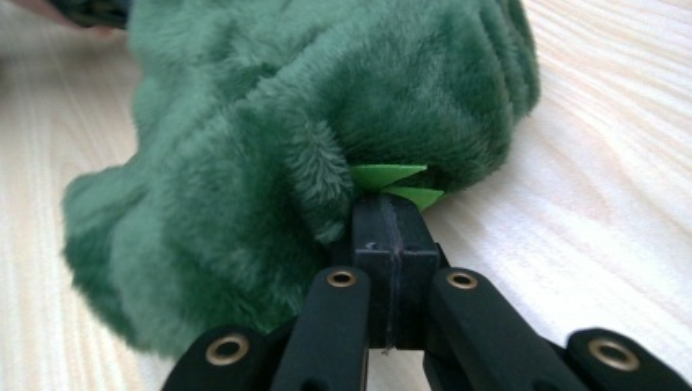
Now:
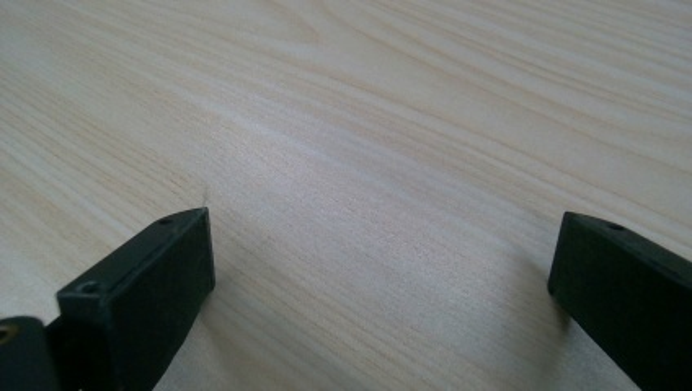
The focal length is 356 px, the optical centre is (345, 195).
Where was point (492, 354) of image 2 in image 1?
out of view
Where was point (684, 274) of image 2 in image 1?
on the gripper
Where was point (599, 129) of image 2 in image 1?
out of view
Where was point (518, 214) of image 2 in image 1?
out of view
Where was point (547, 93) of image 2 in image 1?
out of view
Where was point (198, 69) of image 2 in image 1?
[462, 222]
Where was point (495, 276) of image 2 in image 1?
out of view
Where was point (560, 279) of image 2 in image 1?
on the gripper
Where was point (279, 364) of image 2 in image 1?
out of view
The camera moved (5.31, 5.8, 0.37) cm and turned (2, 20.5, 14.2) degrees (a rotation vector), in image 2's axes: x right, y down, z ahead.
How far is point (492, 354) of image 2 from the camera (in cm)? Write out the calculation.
Same point in image 1: out of view, so can't triangulate
Estimated depth ≈ 8.9 cm
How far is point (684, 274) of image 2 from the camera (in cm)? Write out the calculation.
Same point in image 1: it moves with the camera, so can't triangulate
Estimated depth ≈ 5.8 cm
